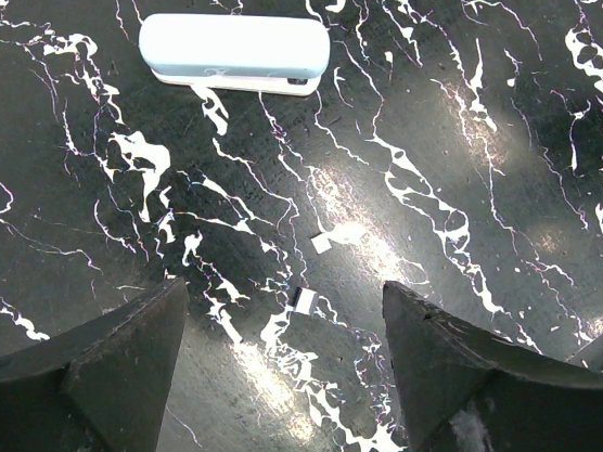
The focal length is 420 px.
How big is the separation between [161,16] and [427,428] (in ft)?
0.764

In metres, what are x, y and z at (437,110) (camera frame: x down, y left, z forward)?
(-0.080, -0.093, 0.295)

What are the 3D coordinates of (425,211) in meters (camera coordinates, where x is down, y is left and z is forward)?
(-0.010, -0.086, 0.296)

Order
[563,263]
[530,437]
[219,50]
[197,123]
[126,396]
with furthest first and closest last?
[563,263] > [197,123] > [219,50] > [126,396] > [530,437]

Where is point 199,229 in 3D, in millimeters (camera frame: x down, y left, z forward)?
(2, 66, 272)

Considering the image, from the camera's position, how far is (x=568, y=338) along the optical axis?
31.6cm

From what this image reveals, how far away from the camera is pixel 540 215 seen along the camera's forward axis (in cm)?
31.0

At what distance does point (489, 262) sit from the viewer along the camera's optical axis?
11.99 inches

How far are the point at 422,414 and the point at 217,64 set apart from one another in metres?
0.200

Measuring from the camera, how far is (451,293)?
0.301 m

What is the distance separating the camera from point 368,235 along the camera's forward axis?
0.290m

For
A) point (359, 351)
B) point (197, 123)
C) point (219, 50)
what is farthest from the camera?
point (359, 351)

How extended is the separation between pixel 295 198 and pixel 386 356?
0.415ft

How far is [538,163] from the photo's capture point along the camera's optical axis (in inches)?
12.13

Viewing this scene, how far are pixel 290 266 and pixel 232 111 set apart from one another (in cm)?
10.8

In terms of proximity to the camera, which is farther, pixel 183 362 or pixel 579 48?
pixel 579 48

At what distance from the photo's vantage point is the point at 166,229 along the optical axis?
0.269 metres

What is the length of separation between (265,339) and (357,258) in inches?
3.26

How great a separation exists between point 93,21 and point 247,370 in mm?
243

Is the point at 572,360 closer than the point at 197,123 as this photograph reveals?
No

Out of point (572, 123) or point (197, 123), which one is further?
point (572, 123)

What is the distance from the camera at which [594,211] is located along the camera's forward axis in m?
0.316

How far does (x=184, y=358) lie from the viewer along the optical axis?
0.273m
